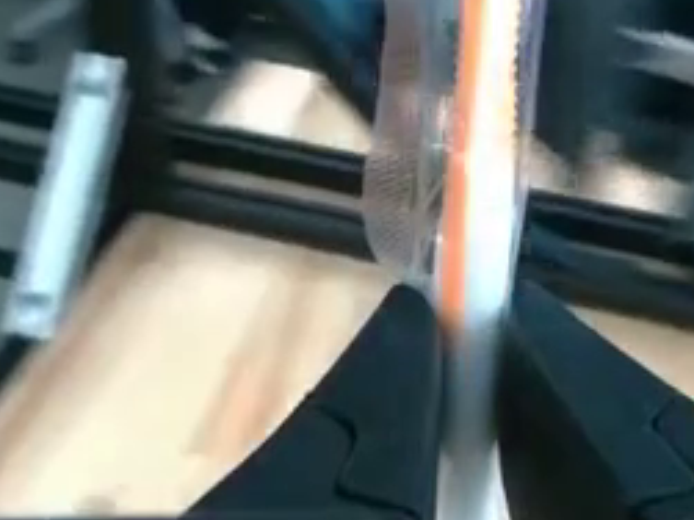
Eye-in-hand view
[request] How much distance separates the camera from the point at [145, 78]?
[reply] The point at [145, 78] sits about 49.0 centimetres away.
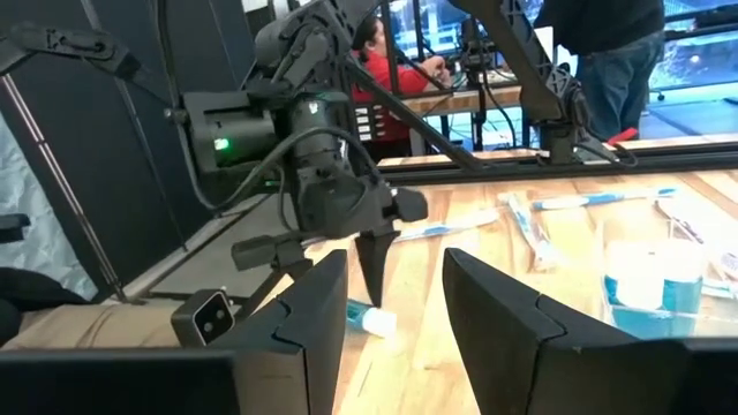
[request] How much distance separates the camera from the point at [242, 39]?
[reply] The point at [242, 39] sits about 327.4 centimetres away.
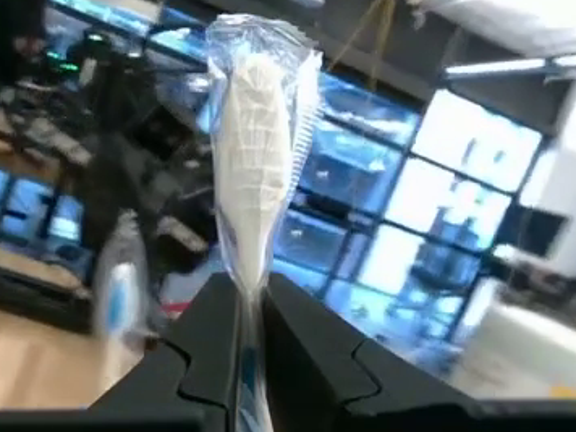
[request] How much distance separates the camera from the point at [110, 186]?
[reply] The point at [110, 186] sits about 37.1 centimetres away.
